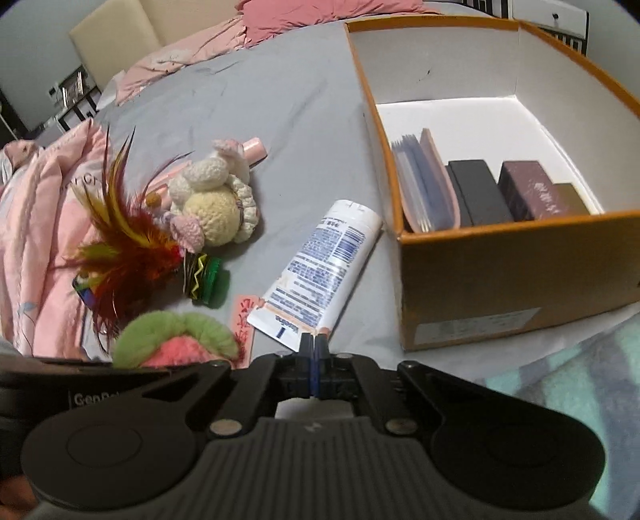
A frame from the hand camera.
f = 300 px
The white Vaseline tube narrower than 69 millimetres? Yep
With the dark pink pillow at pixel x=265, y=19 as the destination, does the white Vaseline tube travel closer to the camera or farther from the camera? farther
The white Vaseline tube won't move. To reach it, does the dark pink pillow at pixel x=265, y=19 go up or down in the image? down
